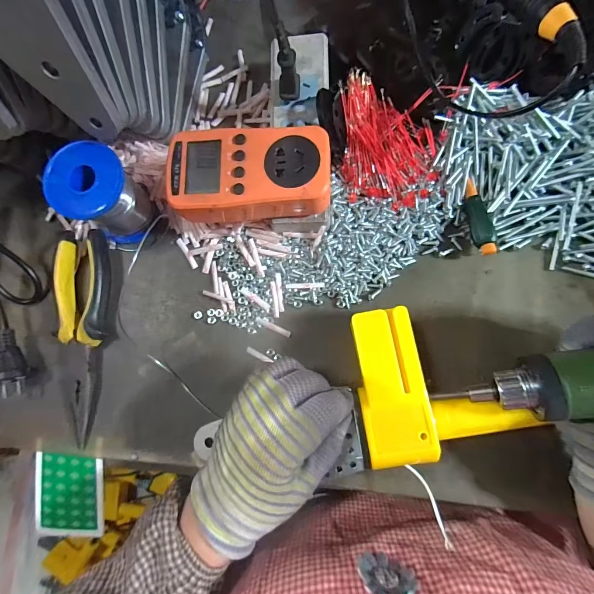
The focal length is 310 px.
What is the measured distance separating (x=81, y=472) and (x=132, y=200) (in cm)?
24.7

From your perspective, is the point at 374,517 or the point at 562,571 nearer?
the point at 562,571

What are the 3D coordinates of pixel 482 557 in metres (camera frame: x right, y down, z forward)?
(0.120, 0.170, 0.199)

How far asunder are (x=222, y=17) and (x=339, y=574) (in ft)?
1.655

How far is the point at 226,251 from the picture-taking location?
11.43 inches

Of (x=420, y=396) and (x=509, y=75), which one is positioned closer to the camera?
(x=420, y=396)

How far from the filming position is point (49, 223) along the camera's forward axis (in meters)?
0.311

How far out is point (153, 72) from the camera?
26.1cm

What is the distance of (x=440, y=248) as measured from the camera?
0.282 m

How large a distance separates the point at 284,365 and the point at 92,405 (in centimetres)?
18.5

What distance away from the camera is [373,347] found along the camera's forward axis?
0.229 meters

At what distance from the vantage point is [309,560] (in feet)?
0.668

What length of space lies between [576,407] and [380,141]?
0.234 m

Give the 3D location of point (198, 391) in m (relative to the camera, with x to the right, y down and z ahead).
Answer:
(-0.087, 0.085, 0.274)

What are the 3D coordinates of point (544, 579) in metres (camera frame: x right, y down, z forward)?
(0.146, 0.168, 0.181)

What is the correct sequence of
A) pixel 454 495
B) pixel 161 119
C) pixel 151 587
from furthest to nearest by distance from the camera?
pixel 161 119, pixel 454 495, pixel 151 587

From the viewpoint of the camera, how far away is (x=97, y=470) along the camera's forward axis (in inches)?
10.77

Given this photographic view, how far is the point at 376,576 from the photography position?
0.187 meters

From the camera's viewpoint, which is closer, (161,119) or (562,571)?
(562,571)

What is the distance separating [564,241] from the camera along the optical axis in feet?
0.895

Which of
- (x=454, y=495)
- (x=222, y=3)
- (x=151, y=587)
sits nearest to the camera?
(x=151, y=587)

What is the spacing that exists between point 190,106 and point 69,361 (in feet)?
0.859

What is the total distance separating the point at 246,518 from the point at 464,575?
138 millimetres
